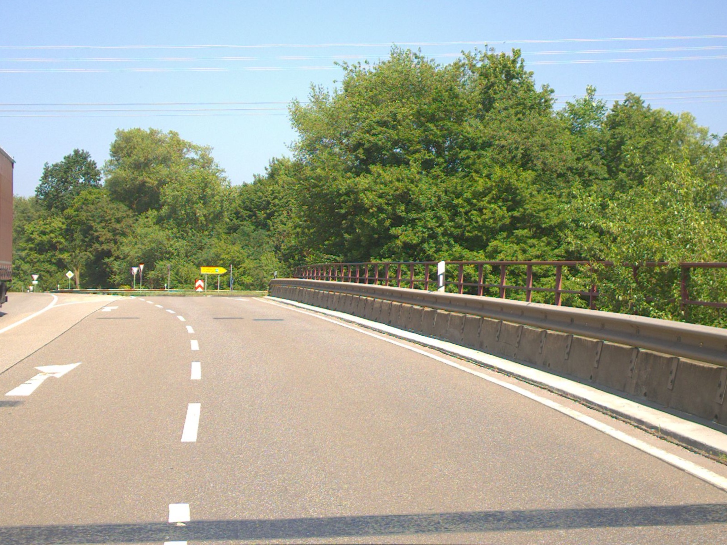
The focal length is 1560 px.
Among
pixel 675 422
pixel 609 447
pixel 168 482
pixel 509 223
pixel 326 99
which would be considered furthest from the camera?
pixel 326 99

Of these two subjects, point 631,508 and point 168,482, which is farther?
point 168,482

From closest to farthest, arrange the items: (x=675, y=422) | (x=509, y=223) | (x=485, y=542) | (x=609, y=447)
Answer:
(x=485, y=542) < (x=609, y=447) < (x=675, y=422) < (x=509, y=223)

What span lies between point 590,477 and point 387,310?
2445 centimetres

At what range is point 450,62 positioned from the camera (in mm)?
70398

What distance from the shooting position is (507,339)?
21938mm

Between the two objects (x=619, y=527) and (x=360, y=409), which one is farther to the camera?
(x=360, y=409)

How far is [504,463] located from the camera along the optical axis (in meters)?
10.9

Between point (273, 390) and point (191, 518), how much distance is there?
772 centimetres

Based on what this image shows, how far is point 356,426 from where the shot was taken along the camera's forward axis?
13.1 metres

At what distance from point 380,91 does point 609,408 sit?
54213 mm

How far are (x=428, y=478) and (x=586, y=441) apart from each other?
237cm

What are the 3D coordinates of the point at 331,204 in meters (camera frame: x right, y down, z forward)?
(-1.39, -2.97, 68.25)

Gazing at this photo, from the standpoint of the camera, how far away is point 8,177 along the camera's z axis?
113 feet

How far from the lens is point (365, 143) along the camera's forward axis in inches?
2731

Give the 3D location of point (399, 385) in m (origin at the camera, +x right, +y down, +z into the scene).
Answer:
(0.40, 1.24, 17.11)

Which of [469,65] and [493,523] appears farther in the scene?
[469,65]

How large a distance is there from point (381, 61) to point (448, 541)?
58858 mm

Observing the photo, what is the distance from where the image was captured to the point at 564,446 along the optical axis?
469 inches

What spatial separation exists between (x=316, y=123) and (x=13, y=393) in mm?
54589

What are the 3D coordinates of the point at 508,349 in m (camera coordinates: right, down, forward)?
(2.03, 1.07, 21.78)

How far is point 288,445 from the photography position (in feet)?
39.0

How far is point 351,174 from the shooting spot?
6470 centimetres
